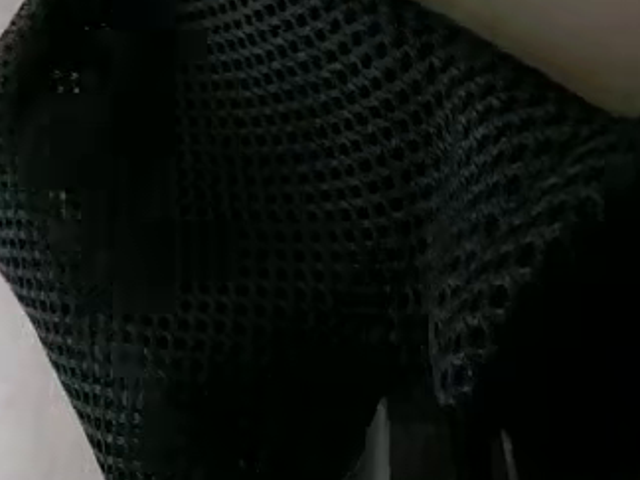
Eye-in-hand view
- How far does the camera sit from the point at (356, 12) (meters)? A rough figure will do. Digits only.
= 0.14
- Compute the depth of the point at (423, 255) in camera coordinates. I need it in meters. A rough figure will do. Digits only.
= 0.12
- Please report the distance between the lens and the point at (155, 433). I need it in meters. A rough figure will do. Digits only.
= 0.14
- How far is the point at (198, 164) from where the picture was taken (meters)? A rough figure will do. Digits only.
= 0.16
- What's the spatial distance between the point at (155, 433) and the point at (480, 249) (meters)? A rough figure will do. Digits only.
= 0.07
- Roughly how far is the point at (423, 255) from the point at (135, 285) in the actual scene (meters)? A rough figure will do. Digits only.
= 0.06
- Is the point at (480, 249) more distant from the camera than 0.2 metres? Answer yes or no.
= no
- Next, the distance between the point at (356, 12) and the point at (370, 218). I need it in meters. A rough figure will do. Digits only.
= 0.04
